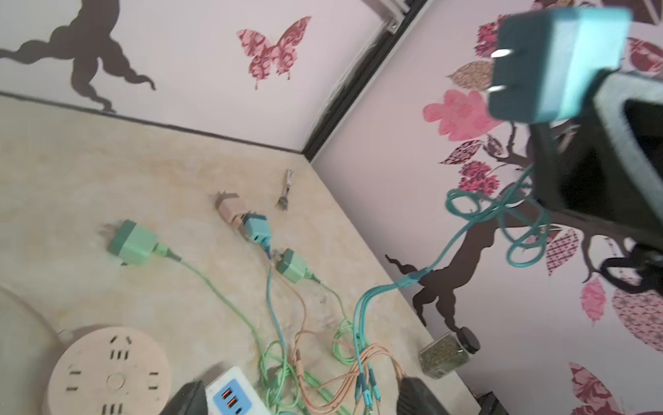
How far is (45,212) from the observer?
14.44 inches

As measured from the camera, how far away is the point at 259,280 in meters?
0.523

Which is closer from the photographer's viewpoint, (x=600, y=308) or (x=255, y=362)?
(x=255, y=362)

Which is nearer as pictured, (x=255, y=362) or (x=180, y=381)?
(x=180, y=381)

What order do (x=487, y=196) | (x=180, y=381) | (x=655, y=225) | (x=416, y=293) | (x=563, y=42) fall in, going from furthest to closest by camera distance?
(x=416, y=293)
(x=487, y=196)
(x=180, y=381)
(x=655, y=225)
(x=563, y=42)

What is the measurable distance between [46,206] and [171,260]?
0.159 metres

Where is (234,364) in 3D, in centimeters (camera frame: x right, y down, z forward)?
(-12.3, 18.2, 39.9)

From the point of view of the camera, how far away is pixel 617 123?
151 mm

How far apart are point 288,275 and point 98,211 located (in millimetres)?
298

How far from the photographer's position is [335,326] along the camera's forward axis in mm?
567

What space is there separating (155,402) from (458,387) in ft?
1.935

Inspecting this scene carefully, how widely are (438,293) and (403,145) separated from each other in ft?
1.145

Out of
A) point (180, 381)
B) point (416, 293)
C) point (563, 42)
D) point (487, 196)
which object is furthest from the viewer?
point (416, 293)

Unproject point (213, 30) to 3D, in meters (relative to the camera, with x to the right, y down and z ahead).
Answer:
(-0.229, -0.316, 0.615)

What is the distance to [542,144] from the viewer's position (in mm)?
193

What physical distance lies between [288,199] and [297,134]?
11.21 inches

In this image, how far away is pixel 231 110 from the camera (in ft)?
2.507

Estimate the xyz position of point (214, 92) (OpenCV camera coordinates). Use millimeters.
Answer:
(-260, -236, 705)

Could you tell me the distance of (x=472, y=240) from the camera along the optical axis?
2.524 feet

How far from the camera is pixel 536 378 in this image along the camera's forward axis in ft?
2.292

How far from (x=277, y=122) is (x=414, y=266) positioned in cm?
49.9

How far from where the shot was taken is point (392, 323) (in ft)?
2.236

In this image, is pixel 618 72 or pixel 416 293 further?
pixel 416 293
